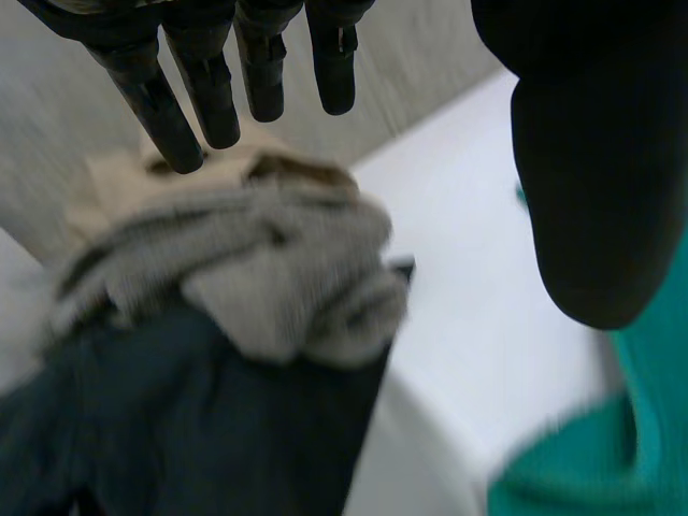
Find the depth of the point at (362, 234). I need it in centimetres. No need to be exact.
30 cm
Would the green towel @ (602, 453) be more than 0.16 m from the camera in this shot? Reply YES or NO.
YES
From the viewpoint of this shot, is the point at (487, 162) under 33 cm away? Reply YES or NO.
NO
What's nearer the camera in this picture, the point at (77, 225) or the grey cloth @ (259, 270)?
the grey cloth @ (259, 270)
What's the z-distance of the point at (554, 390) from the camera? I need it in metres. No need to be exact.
0.26 m
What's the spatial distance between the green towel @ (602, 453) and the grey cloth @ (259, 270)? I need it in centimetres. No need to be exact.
22 cm
